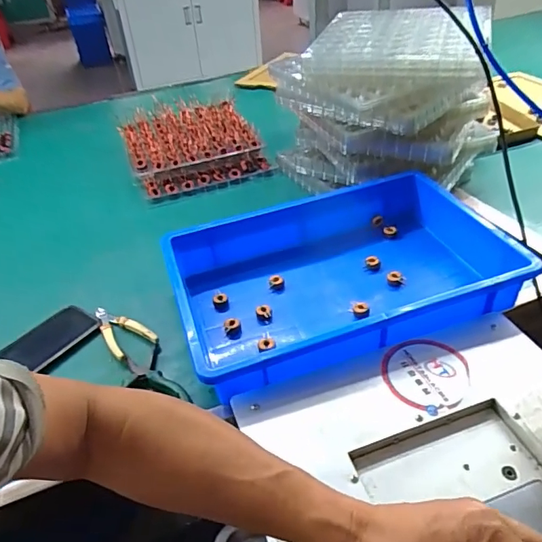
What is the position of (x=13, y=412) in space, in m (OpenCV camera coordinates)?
(-0.173, 0.095, 0.320)

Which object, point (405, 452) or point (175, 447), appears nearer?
point (175, 447)

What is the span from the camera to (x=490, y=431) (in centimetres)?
47.8

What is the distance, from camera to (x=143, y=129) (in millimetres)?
1059

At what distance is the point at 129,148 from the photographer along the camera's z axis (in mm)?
1005

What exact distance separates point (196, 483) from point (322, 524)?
0.097 meters

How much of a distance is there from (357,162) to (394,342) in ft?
1.276

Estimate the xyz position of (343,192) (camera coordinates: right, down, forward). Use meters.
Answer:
(0.118, -0.128, 0.768)

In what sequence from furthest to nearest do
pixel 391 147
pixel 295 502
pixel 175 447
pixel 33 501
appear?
1. pixel 391 147
2. pixel 33 501
3. pixel 175 447
4. pixel 295 502

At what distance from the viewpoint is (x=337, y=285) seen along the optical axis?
70.6 centimetres

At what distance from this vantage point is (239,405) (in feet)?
1.678

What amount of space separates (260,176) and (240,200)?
78 mm

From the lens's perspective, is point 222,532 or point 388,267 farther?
point 388,267

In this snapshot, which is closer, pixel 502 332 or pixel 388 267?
pixel 502 332

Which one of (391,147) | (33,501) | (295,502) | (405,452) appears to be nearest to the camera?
(295,502)

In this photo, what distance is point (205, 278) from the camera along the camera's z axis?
0.735 meters

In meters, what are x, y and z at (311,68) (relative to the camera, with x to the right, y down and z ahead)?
(0.067, -0.339, 0.791)

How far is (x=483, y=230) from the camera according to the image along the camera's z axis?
2.235 feet

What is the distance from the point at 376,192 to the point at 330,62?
0.228 m

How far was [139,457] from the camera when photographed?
1.172 feet

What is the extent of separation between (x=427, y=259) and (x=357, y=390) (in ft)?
0.988

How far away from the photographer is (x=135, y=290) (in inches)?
28.52

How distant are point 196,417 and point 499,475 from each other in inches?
11.69
